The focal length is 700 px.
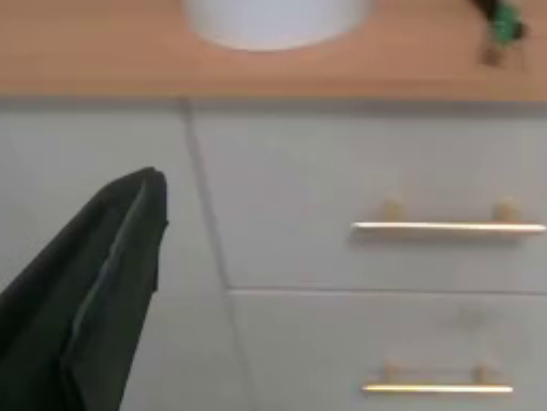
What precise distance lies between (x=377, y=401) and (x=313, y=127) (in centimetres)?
42.1

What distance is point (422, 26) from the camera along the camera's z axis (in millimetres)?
510

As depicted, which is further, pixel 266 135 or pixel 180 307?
pixel 180 307

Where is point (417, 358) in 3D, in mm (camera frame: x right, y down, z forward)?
(156, 165, 745)

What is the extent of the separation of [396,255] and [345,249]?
4.7 centimetres

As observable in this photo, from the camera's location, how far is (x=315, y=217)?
60.5 cm

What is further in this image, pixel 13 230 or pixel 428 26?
pixel 13 230

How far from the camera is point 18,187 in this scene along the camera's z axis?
625mm

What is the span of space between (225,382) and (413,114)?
45.4cm

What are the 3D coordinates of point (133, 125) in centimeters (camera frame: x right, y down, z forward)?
(-10.3, -6.0, 55.5)

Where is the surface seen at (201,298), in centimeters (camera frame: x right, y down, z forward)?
(-6.8, 9.2, 71.4)

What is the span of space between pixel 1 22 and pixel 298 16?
0.216 meters

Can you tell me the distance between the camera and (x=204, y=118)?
21.24 inches

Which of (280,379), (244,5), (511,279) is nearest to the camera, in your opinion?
(244,5)

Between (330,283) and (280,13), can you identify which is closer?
(280,13)

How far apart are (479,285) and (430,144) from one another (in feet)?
0.608

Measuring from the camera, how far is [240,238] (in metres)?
0.637

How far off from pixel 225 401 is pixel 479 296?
36.0cm

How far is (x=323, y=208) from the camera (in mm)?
595

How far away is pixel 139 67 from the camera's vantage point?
499mm

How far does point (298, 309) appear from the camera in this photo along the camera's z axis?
70.5cm

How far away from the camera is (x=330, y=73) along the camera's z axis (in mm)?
481

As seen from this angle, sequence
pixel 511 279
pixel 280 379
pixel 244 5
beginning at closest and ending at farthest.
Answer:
pixel 244 5
pixel 511 279
pixel 280 379
